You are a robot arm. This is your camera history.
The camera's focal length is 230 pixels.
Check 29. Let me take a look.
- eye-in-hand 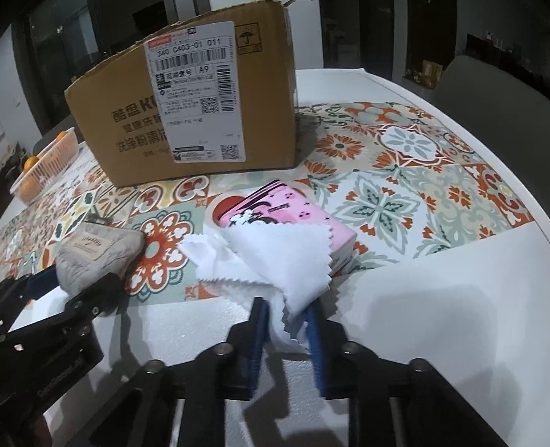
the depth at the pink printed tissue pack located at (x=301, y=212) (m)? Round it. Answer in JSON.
{"result_m": 0.14}
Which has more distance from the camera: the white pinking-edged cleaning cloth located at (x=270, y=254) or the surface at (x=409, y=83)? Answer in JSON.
{"result": "surface at (x=409, y=83)"}
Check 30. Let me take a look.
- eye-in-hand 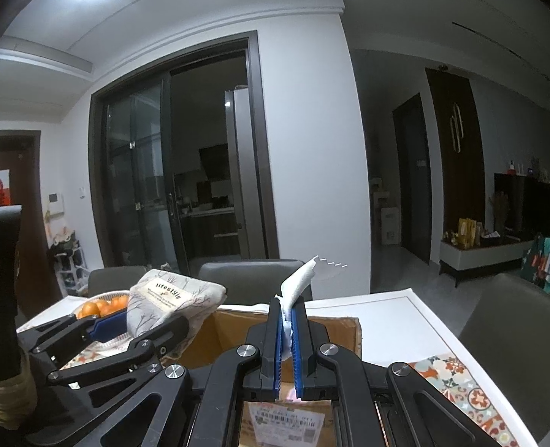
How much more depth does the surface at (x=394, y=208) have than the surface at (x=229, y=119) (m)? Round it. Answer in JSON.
{"result_m": 1.60}
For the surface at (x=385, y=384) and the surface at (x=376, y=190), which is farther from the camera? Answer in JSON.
{"result": "surface at (x=376, y=190)"}
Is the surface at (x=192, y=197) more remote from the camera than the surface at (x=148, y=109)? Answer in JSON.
{"result": true}
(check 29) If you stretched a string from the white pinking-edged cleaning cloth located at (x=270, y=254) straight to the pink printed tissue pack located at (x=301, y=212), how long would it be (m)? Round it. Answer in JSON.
{"result_m": 0.03}
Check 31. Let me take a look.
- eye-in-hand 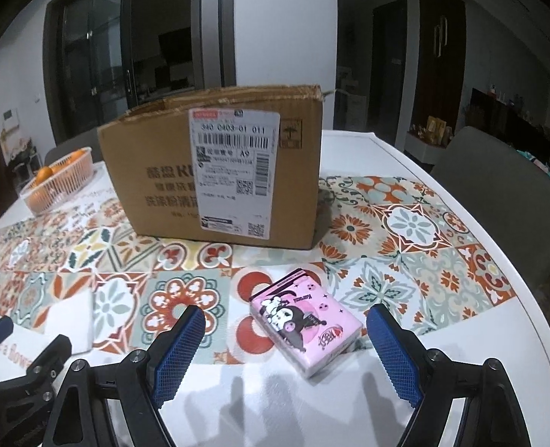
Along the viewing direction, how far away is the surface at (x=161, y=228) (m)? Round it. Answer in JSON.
{"result_m": 0.26}
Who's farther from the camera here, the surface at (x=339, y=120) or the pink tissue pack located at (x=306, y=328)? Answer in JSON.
{"result": "surface at (x=339, y=120)"}
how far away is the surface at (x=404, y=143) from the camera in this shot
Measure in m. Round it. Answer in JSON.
{"result_m": 2.25}
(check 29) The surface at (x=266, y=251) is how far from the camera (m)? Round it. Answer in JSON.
{"result_m": 0.12}
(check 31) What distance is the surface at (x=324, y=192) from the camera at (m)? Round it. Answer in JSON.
{"result_m": 0.34}
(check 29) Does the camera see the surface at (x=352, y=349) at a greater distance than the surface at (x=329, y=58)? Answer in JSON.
{"result": false}
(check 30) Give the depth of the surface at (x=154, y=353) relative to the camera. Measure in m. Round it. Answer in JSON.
{"result_m": 0.10}
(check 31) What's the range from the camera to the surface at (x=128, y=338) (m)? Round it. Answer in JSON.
{"result_m": 0.16}
